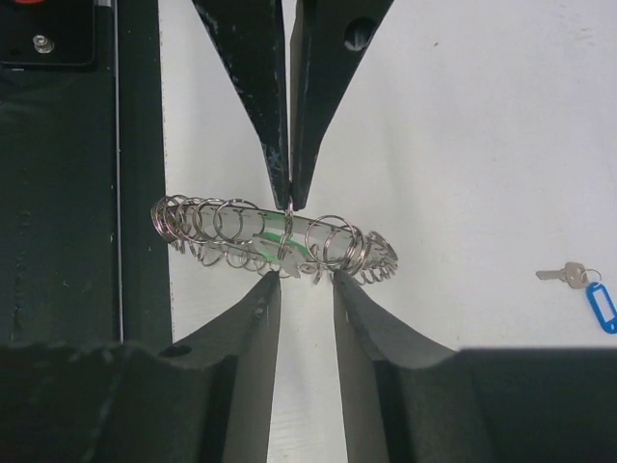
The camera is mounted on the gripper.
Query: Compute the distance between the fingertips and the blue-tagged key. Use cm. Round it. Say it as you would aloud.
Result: thirty-four centimetres
